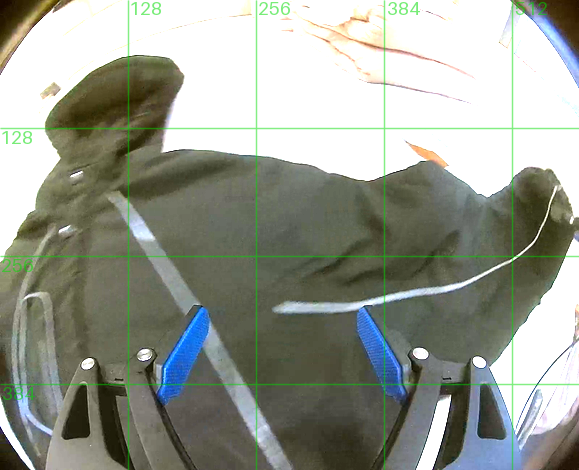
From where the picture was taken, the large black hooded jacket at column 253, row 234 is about 16.7 cm away.
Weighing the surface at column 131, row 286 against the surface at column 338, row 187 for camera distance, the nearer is the surface at column 131, row 286.
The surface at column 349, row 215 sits 18.1 cm from the camera.
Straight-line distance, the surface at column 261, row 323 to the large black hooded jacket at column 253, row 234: 6.6 cm.
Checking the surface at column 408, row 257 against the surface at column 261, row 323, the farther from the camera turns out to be the surface at column 408, row 257.
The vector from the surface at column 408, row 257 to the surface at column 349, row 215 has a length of 6.3 cm.
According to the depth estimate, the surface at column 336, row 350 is 14.1 cm from the camera.
